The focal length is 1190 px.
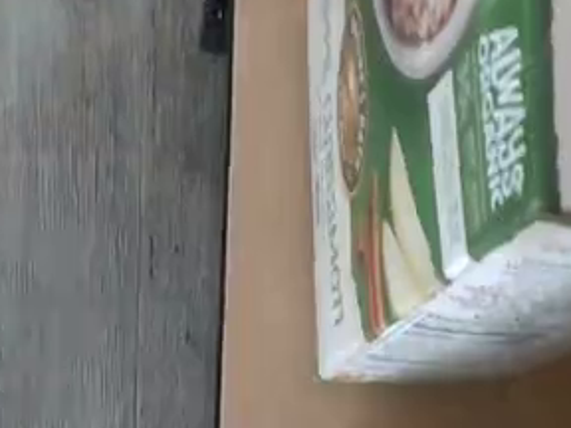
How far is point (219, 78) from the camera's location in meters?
0.486

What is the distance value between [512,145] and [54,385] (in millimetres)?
292

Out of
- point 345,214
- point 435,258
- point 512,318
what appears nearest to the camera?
point 435,258

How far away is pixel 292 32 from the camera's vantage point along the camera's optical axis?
0.405 m

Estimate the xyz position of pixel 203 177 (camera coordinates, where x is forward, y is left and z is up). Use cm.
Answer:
(47.3, 3.2, 1.4)

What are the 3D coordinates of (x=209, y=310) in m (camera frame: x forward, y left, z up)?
(0.459, 0.029, -0.037)

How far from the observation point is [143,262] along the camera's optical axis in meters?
0.461

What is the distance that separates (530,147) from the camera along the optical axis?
0.184 m

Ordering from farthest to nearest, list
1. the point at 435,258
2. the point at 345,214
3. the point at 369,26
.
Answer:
the point at 345,214
the point at 369,26
the point at 435,258

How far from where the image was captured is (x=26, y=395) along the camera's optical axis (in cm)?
44.2

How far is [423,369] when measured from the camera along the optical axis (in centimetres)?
33.8

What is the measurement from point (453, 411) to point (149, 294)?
0.450 ft

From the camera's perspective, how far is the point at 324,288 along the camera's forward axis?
1.150ft

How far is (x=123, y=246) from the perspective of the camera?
1.516ft

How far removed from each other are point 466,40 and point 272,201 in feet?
0.598

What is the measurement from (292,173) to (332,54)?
5.9 cm

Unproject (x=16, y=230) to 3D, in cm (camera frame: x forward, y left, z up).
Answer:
(45.9, 10.1, -0.7)

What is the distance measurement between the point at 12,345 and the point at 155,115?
0.105m

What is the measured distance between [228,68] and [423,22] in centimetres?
17.1

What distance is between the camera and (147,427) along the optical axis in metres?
0.443

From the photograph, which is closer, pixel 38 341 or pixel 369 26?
pixel 369 26

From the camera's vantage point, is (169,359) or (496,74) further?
(169,359)
